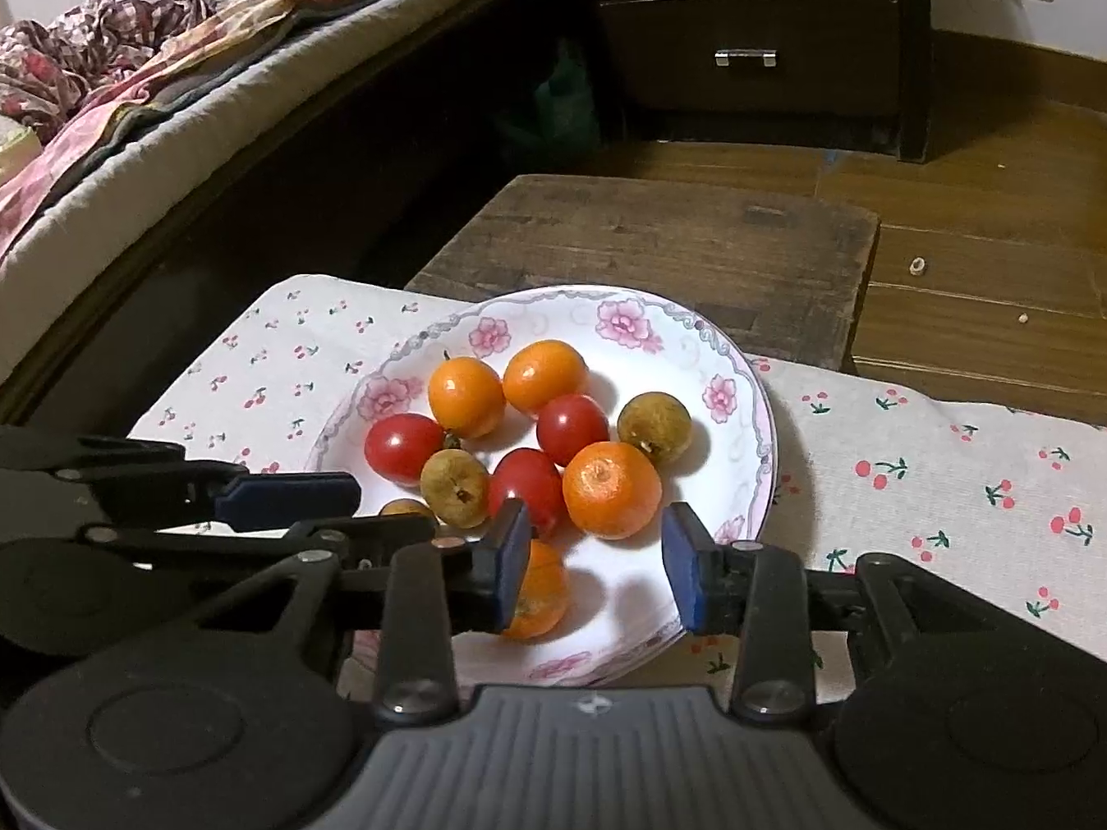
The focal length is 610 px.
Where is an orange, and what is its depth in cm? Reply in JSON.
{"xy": [612, 483], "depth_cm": 20.3}
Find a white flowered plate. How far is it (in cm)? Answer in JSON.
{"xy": [639, 341], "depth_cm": 26.4}
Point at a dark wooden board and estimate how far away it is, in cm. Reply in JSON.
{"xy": [776, 268], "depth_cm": 32.9}
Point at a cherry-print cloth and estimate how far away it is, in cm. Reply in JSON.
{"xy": [1100, 534], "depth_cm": 16.2}
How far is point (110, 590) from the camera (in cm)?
8.5
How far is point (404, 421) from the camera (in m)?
0.241
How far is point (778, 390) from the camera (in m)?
0.247
